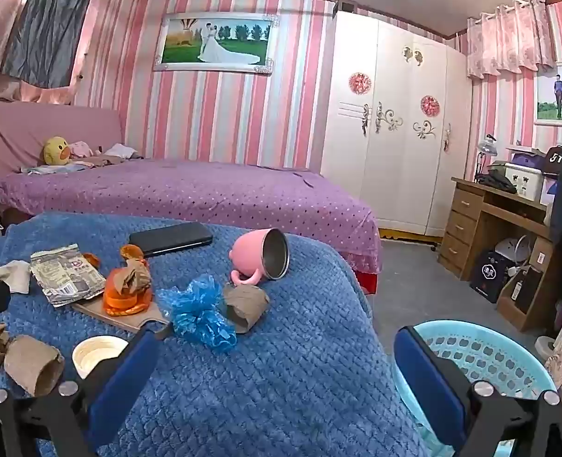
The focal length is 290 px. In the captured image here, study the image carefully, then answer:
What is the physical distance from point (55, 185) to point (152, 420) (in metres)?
1.439

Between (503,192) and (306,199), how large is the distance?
1423 millimetres

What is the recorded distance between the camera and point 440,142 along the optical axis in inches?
97.22

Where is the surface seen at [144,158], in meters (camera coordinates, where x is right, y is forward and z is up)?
(-1.483, 2.820, 0.778)

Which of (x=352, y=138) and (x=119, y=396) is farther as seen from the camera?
(x=352, y=138)

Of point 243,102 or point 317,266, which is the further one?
point 243,102

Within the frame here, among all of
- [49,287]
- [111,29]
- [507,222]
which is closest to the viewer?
[49,287]

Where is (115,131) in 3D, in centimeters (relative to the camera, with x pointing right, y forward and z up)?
(-184.8, 271.2, 112.1)

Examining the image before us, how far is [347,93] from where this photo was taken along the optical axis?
91.48 inches

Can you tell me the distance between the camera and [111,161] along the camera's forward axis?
2074 mm

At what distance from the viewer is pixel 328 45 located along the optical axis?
8.691 ft

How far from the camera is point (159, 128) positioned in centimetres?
287.9

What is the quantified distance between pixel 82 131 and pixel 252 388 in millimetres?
2775

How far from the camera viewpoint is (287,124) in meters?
2.966

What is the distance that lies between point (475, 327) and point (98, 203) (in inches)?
53.35

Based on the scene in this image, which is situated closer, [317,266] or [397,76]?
[317,266]

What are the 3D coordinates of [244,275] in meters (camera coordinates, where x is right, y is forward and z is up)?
(-0.055, 0.430, -0.071)

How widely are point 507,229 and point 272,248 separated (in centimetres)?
212.5

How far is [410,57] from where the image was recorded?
7.363 ft

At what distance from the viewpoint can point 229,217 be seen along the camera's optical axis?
113.6 cm

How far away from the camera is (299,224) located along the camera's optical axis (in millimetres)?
1157

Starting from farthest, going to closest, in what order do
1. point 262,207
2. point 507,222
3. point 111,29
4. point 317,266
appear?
point 111,29 → point 507,222 → point 262,207 → point 317,266

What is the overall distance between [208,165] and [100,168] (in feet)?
3.042
